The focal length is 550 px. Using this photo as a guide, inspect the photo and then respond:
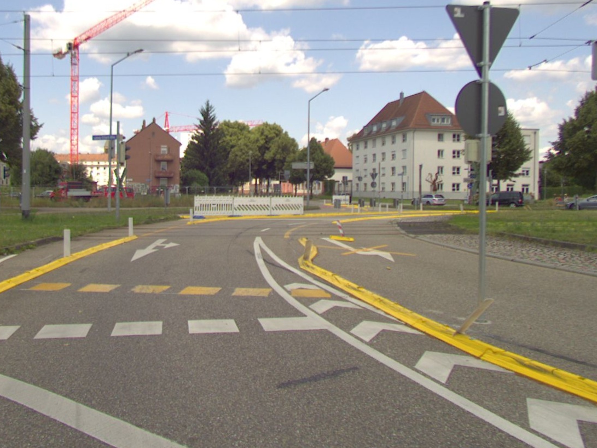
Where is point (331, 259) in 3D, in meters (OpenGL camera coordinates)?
(0.57, -0.65, -10.56)

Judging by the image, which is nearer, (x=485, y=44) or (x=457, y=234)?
(x=485, y=44)

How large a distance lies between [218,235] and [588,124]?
51.6 metres

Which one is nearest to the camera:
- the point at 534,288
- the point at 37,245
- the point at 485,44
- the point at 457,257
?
the point at 485,44

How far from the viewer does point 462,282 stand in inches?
322

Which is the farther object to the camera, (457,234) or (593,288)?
(457,234)

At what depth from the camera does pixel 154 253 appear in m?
11.0

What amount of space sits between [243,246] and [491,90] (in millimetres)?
7918

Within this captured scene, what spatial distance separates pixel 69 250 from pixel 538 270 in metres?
9.11

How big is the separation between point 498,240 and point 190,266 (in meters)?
7.57

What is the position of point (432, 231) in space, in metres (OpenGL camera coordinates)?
(3.93, -0.20, -17.57)

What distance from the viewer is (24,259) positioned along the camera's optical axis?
32.7 ft

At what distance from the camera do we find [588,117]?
5700 centimetres

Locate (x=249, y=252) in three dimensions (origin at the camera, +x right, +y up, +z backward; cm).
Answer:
(-108, -59, -1164)

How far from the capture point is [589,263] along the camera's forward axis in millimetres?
9635

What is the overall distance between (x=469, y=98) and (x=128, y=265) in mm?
6220

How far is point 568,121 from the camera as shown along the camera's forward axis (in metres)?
58.1

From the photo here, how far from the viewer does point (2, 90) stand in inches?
1360

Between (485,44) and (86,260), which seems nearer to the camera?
(485,44)

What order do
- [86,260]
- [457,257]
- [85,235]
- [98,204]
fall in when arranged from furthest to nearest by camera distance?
[98,204], [85,235], [457,257], [86,260]

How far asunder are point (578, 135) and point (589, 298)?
181 feet

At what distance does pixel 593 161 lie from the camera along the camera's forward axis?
58.7 meters

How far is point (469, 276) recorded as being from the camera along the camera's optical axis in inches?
339
